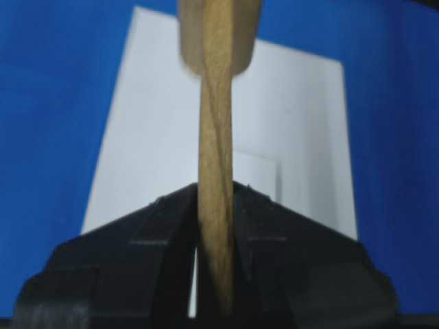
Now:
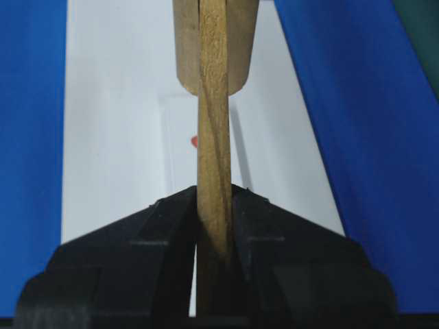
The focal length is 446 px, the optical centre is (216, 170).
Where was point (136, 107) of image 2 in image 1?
[175, 147]
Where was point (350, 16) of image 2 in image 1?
[413, 95]
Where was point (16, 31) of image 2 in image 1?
[67, 30]
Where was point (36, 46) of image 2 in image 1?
[84, 52]
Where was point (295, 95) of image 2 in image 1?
[341, 170]
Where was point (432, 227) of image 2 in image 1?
out of view
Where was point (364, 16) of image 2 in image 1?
[427, 98]
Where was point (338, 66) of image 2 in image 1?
[391, 147]
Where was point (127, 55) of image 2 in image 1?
[177, 85]
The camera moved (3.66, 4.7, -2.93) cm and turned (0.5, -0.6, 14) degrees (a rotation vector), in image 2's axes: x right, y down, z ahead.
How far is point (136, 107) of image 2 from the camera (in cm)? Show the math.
Match in image 1: (175, 147)
Lens distortion: small
Corrected for the turn = (175, 147) rotated by (-0.5, 0.6, -14) degrees = (176, 161)
Parallax in y = 161 − 107 = 54 px
Pixels from centre = 161 − 170 = -9 px
Depth = (focal length × move down − pixels from centre × move ahead) / parallax = (446 × 4.7 − (-9) × (-2.93)) / 54 = (2096.2 − 26.37) / 54 = 2069.83 / 54 = 38.3 cm
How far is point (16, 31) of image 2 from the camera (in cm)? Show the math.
Match in image 1: (67, 30)
Lens distortion: small
Corrected for the turn = (67, 30) rotated by (-0.5, 0.6, -14) degrees = (44, 74)
Parallax in y = 74 − 31 = 43 px
Pixels from centre = 74 − 170 = -96 px
Depth = (focal length × move down − pixels from centre × move ahead) / parallax = (446 × 4.7 − (-96) × (-2.93)) / 43 = (2096.2 − 281.28) / 43 = 1814.92 / 43 = 42.2 cm
